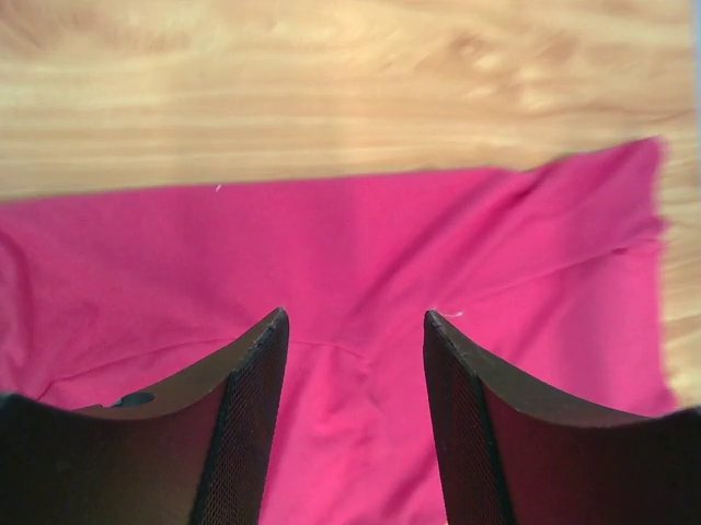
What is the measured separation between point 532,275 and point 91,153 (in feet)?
1.133

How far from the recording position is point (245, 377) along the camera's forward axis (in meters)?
0.095

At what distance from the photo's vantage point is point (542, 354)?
0.388 m

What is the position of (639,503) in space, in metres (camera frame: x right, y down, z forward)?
(0.028, 0.024, 0.042)

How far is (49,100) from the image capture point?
22.8 centimetres

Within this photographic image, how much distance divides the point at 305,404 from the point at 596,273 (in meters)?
0.316

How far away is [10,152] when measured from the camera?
0.221 m

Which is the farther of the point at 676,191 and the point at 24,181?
the point at 676,191

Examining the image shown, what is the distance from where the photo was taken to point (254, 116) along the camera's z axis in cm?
27.7

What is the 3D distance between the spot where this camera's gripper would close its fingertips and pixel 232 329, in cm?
14.0

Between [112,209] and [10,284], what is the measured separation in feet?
0.203

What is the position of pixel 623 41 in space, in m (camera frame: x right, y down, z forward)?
(0.282, -0.238, 0.447)

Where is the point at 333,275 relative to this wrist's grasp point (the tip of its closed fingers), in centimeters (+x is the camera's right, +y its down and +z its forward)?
(-1.6, -1.4, 14.8)

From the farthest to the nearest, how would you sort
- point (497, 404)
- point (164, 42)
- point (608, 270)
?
point (608, 270) → point (164, 42) → point (497, 404)

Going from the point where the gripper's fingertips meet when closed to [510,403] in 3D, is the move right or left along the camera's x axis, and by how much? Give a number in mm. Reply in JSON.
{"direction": "right", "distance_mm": 28}

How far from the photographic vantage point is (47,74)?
0.228 m

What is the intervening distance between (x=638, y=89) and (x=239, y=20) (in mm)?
426

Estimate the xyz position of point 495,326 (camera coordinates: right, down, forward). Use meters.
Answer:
(0.118, 0.052, 0.367)

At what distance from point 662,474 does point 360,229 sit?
0.901ft

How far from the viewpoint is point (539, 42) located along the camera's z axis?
0.392 metres

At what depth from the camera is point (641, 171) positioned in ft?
1.466

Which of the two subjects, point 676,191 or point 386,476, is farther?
point 676,191

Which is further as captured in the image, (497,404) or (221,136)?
(221,136)

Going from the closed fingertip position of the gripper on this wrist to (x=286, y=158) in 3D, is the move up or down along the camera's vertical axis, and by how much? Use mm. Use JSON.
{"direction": "up", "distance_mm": 93}

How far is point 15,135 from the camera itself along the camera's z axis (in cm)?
22.2

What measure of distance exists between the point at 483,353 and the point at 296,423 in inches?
8.03

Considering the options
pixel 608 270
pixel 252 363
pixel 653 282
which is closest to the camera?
pixel 252 363
